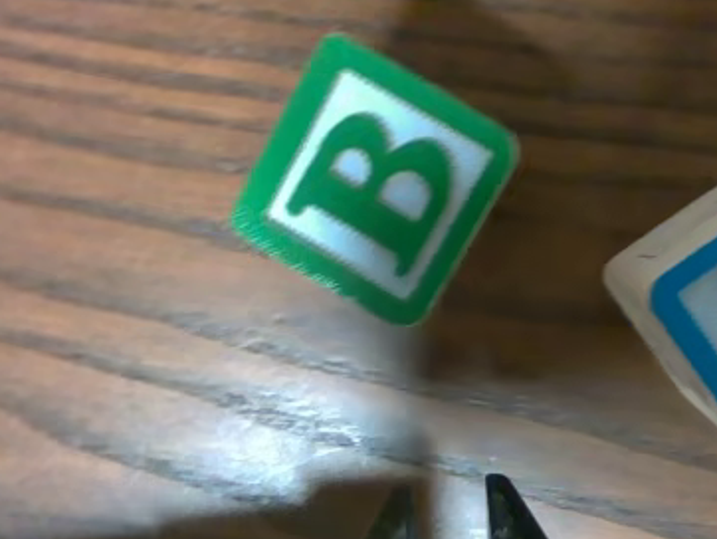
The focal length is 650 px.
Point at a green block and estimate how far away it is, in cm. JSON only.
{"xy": [379, 177], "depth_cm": 8.6}
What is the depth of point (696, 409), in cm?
11.7
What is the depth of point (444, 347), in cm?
11.9
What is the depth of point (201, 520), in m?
0.127
